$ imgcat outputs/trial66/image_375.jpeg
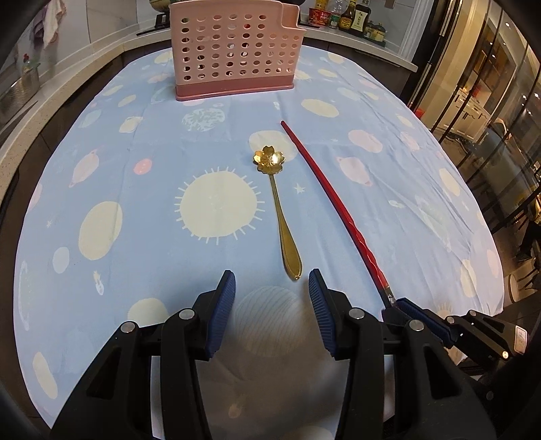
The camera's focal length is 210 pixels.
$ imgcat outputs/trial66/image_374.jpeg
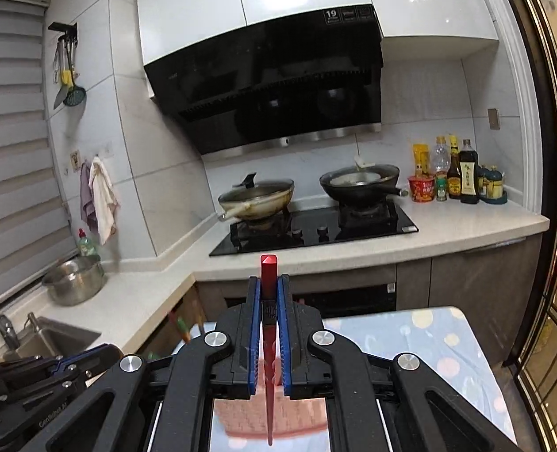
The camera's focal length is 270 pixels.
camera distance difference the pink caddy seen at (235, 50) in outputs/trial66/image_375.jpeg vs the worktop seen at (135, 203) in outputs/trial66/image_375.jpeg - 5.1 centimetres
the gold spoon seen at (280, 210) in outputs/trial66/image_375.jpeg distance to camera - 16.2 centimetres
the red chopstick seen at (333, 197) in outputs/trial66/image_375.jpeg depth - 17.5 centimetres
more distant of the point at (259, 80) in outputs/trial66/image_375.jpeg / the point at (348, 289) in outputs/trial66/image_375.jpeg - the point at (259, 80) in outputs/trial66/image_375.jpeg
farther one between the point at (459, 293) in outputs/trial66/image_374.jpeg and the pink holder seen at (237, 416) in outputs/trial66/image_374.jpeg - the point at (459, 293) in outputs/trial66/image_374.jpeg
